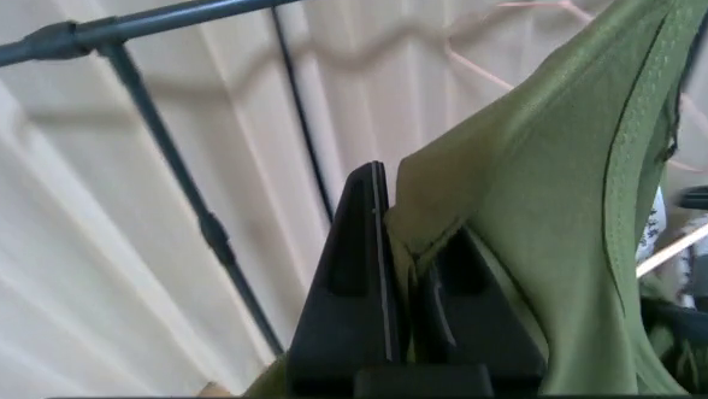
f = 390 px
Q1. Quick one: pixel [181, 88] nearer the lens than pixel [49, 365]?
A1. Yes

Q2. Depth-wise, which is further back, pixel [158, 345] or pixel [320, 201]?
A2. Pixel [158, 345]

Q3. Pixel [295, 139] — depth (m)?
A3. About 0.715 meters

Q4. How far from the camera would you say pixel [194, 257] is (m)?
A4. About 0.895 meters

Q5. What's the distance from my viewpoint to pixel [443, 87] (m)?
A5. About 0.724 meters

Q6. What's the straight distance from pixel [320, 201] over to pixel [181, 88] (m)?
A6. About 0.340 meters

